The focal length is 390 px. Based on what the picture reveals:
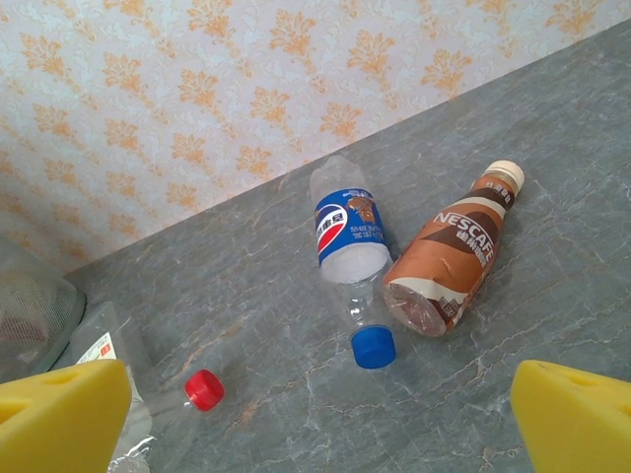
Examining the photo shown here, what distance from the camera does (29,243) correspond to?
0.717m

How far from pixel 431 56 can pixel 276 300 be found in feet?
1.096

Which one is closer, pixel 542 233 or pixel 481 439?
pixel 481 439

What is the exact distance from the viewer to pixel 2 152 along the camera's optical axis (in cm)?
57.4

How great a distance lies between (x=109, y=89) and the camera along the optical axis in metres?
0.498

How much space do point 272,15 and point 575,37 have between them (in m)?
0.343

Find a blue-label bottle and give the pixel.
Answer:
(347,232)

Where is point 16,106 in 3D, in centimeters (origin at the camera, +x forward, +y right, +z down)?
(52.1, -41.4, -17.3)

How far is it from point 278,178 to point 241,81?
146 millimetres

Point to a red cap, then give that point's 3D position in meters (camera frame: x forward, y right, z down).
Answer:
(204,389), at (0.316, -0.095, 0.129)

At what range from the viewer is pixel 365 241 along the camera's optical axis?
12.75 inches

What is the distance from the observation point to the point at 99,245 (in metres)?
0.712

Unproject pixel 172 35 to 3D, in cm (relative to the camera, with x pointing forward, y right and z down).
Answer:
(44.8, -17.3, -23.2)

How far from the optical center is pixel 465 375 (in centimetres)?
26.3

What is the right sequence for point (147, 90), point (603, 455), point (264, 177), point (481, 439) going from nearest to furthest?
point (603, 455) → point (481, 439) → point (147, 90) → point (264, 177)

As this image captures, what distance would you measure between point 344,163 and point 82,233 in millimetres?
539

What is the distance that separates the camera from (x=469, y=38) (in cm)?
43.7

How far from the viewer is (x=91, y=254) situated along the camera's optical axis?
0.729m

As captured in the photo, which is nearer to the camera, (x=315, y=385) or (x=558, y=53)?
(x=315, y=385)

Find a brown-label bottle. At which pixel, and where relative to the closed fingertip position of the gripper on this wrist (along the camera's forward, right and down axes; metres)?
[455, 258], offset (0.167, 0.092, -0.018)
